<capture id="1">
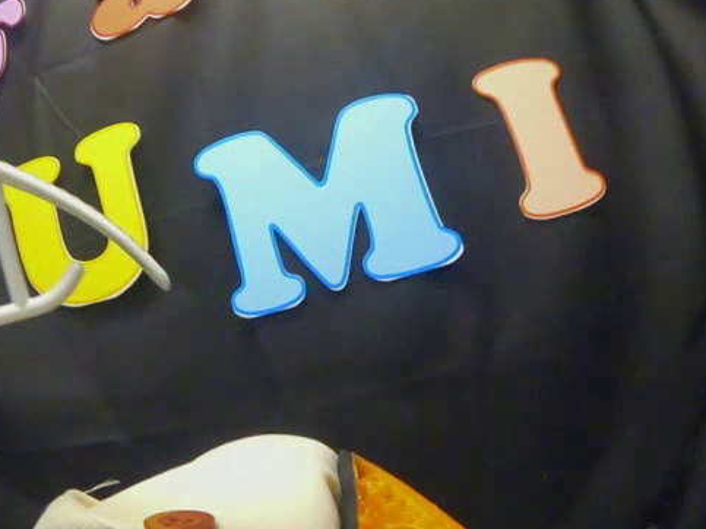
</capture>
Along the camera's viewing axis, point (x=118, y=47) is 67.3 centimetres out.
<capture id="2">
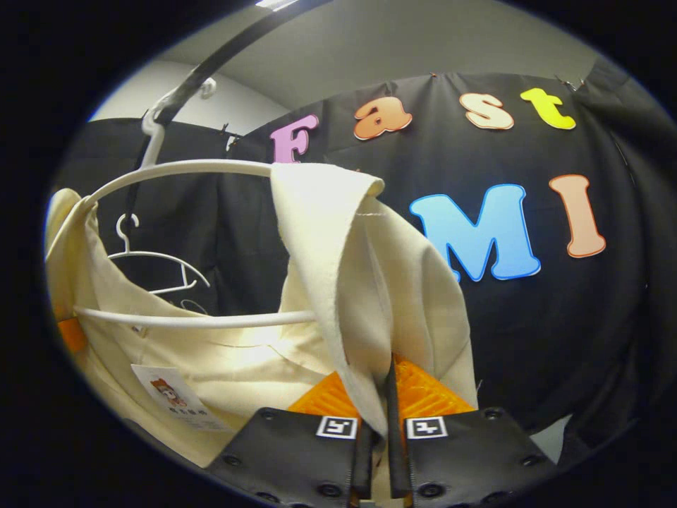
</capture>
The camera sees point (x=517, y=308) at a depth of 46.3 centimetres.
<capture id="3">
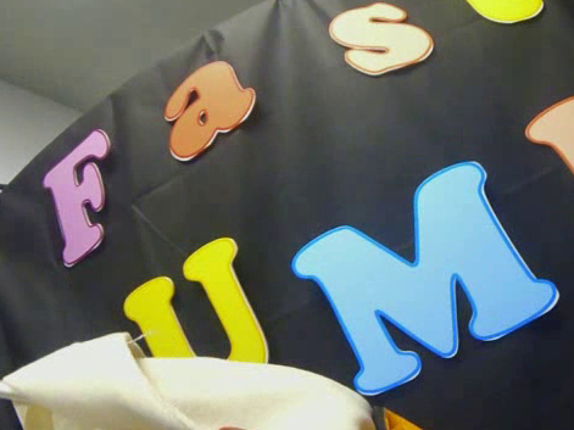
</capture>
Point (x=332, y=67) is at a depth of 72.2 centimetres.
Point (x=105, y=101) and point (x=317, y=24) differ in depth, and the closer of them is point (x=317, y=24).
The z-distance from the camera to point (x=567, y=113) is 52.1 centimetres.
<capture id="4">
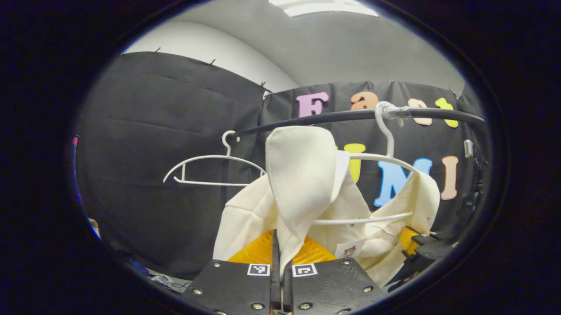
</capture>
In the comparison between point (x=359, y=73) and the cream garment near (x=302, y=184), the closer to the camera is the cream garment near (x=302, y=184).
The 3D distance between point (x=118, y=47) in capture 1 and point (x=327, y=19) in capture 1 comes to 37.3 centimetres.
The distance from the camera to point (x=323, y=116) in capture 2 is 81.2 centimetres.
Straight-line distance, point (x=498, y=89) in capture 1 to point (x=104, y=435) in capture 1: 91.0 centimetres.
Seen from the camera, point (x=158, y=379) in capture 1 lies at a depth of 66.0 centimetres.
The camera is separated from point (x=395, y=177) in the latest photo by 56.7 centimetres.
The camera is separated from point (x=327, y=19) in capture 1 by 68.4 centimetres.
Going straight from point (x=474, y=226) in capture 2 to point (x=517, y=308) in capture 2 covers 30.0 centimetres.
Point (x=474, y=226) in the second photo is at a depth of 53.3 centimetres.
